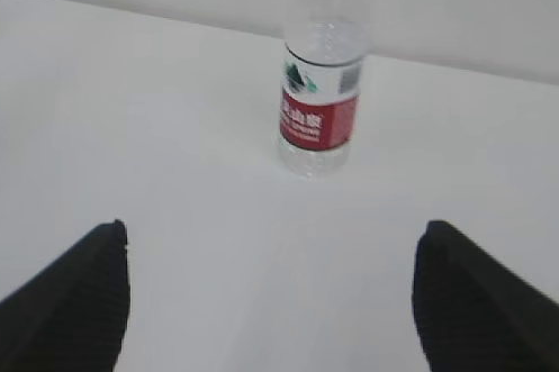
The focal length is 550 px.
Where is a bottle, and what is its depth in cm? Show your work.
Position in the image: (327, 37)
Edge pixels: (285, 38), (369, 43)
Span in the image = sqrt((369 - 285)^2 + (43 - 38)^2) = 84 px
Real span: about 6.0 cm
Distance = focal length * real span / span in the image = 550 * 6.0 / 84 = 39.3 cm
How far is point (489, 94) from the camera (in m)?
0.56
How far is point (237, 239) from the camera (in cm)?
42.0
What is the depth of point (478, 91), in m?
0.56
